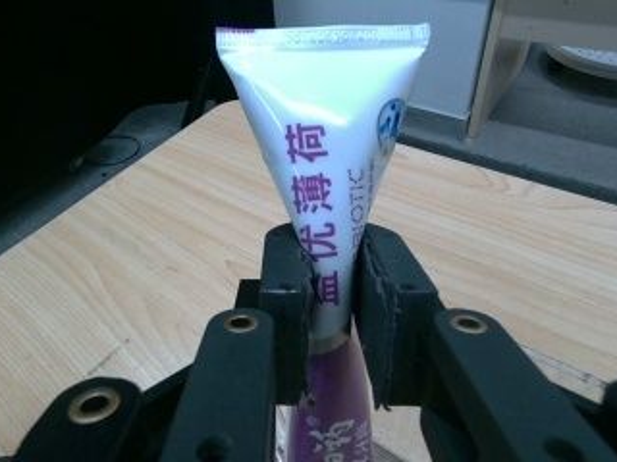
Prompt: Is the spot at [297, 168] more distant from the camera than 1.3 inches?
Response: yep

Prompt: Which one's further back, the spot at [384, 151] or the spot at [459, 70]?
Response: Looks like the spot at [459, 70].

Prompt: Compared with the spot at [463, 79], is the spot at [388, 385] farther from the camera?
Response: nope

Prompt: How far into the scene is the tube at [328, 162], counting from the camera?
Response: Depth: 3.2 inches.

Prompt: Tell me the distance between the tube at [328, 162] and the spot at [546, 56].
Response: About 79.8 inches, straight-line.

